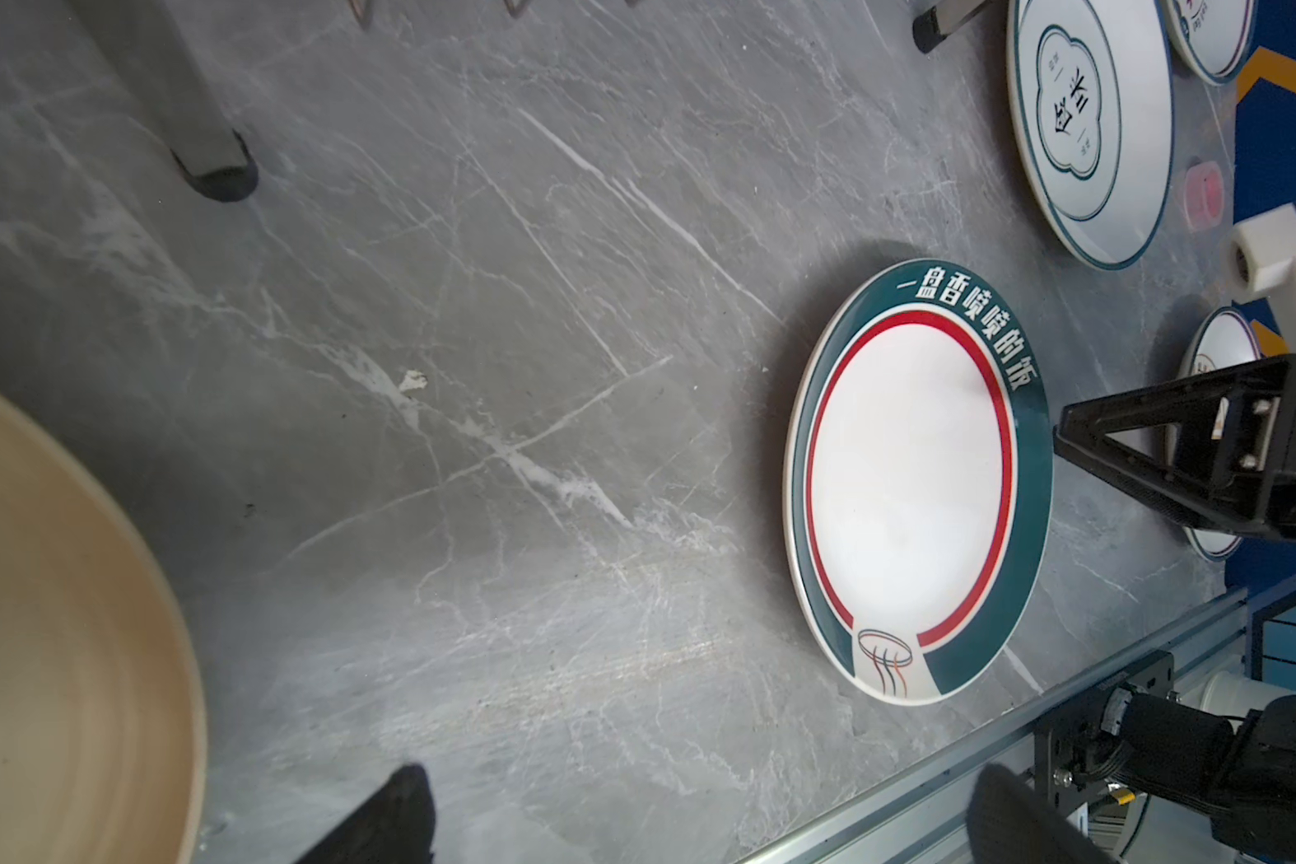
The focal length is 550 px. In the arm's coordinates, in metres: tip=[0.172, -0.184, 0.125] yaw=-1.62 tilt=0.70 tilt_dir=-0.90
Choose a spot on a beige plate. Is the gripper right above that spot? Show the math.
Beige plate: pixel (69, 702)
Spot straight below the gripper: (521, 632)
Error right in the picture ≈ -0.106 m
Error up in the picture ≈ 0.001 m
Picture right, in the arm's axes = (cos(yaw), sin(yaw)) = (cos(-1.62), sin(-1.62)) = (-0.049, -0.999)
Picture up, in the arm's axes = (-sin(yaw), cos(yaw)) = (0.999, -0.049)
Move = error right × picture right + error up × picture up = -0.106 × (-0.049, -0.999) + 0.001 × (0.999, -0.049) = (0.006, 0.106) m
Goal = tip + move = (0.172, -0.184) + (0.006, 0.106) = (0.178, -0.078) m
Distance to move = √(0.006² + 0.106²) = 0.106 m
Lined up (within 0.02 m)? 0.106 ≥ 0.02, so no
